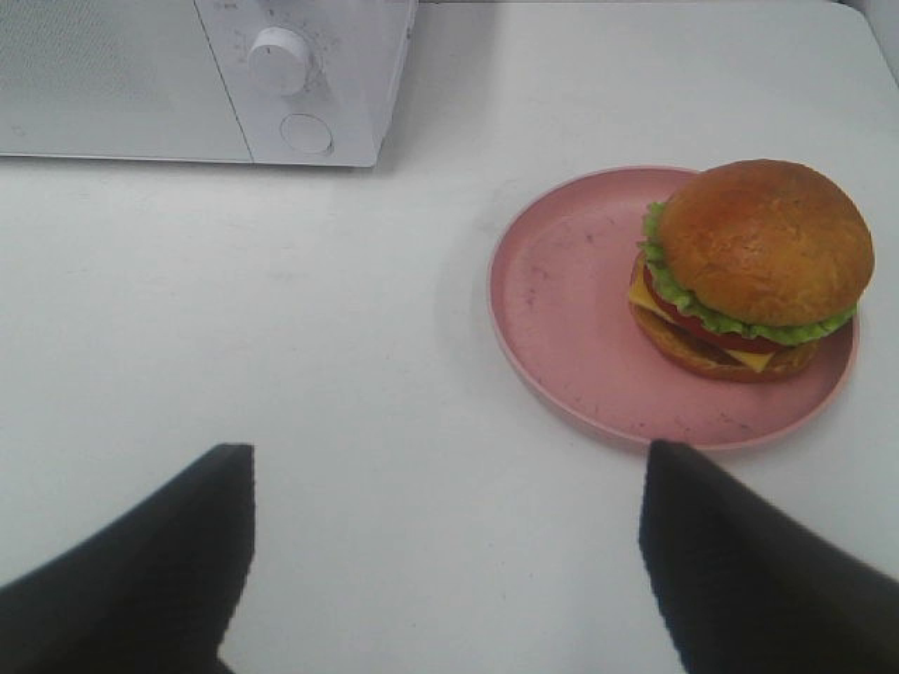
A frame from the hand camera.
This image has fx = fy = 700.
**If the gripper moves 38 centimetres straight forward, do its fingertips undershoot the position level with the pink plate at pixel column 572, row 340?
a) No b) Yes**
a

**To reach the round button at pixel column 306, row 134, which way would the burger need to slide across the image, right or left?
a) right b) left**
b

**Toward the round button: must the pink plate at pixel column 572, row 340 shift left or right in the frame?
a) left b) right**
a

